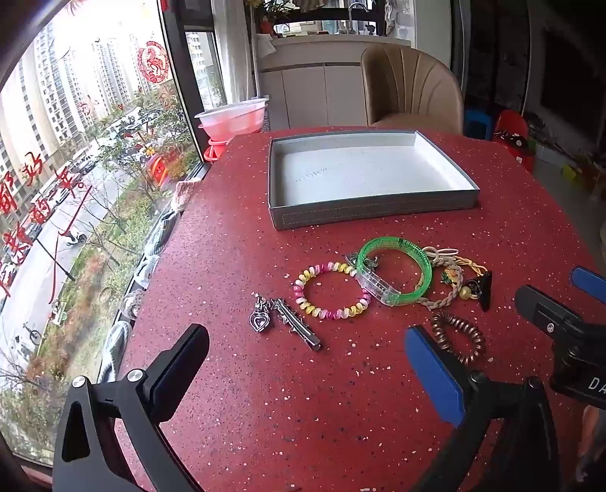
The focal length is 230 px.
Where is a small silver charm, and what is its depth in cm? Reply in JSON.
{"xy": [260, 318], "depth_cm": 20.7}
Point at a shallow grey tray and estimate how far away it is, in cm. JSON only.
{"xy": [333, 176], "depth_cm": 34.1}
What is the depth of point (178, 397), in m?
0.068
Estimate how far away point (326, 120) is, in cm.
151.7
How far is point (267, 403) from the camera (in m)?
0.162
